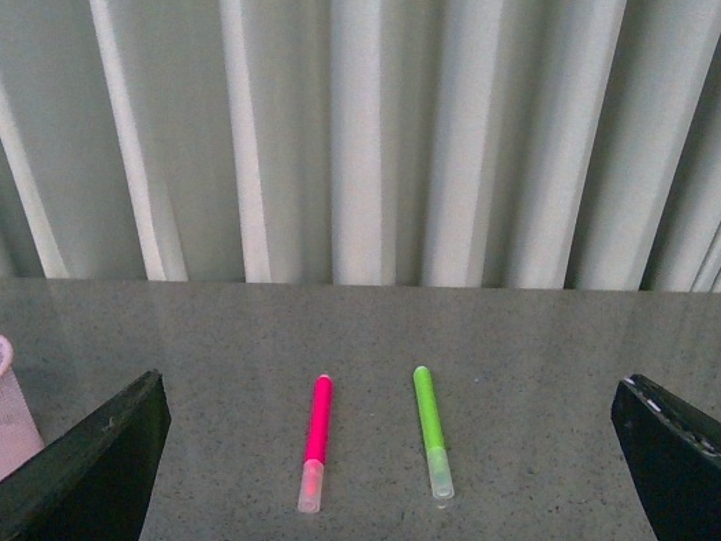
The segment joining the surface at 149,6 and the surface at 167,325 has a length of 325 millimeters.
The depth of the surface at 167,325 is 584 millimeters.
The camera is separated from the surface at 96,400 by 475 millimeters.
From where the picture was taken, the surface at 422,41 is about 560 millimeters away.
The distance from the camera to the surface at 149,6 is 515 millimeters.
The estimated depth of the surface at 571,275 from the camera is 685 millimeters.
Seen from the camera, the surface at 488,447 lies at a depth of 437 millimeters.
